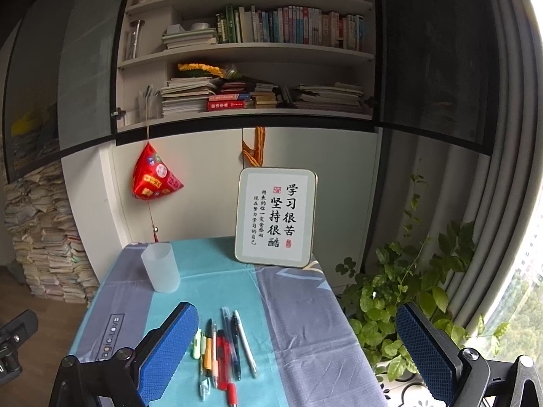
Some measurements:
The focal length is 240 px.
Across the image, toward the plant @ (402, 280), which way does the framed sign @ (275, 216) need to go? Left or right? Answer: right
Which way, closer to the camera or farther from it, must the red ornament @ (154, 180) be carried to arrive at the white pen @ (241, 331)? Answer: closer
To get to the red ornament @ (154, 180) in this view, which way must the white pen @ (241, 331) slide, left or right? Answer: left
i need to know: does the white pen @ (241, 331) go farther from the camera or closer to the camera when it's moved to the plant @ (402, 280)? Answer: farther
